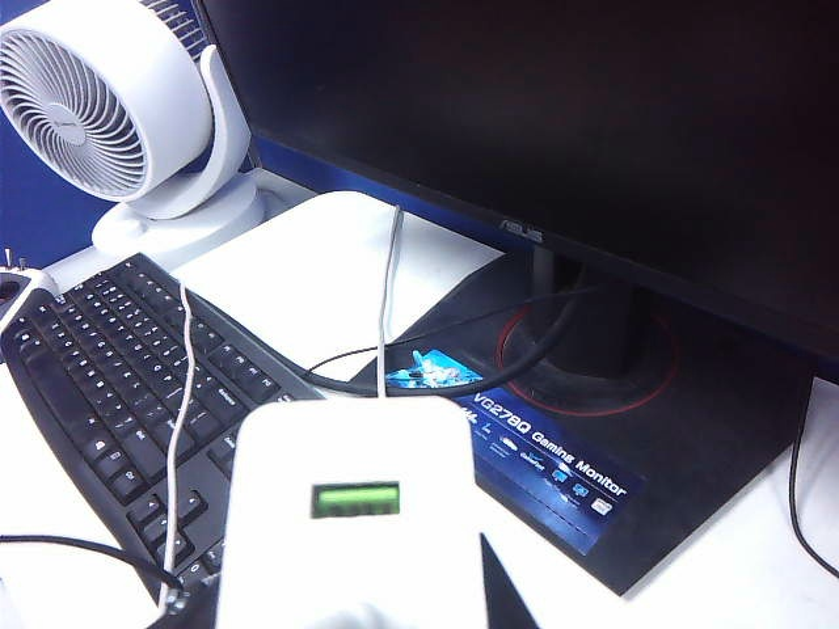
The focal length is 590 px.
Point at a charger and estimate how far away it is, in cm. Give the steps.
Pixel: (348, 505)
Edge pixels: (230, 513), (473, 513)
Span in pixels = 473 − 230 = 243 px
True span ≈ 3.4 cm
Depth = focal length × true span ÷ span in pixels = 590 × 3.4 ÷ 243 = 8.3 cm
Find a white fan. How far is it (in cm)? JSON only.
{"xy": [118, 118], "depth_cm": 59.1}
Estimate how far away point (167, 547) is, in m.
0.346
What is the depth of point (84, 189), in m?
0.691
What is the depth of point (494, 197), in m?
0.323
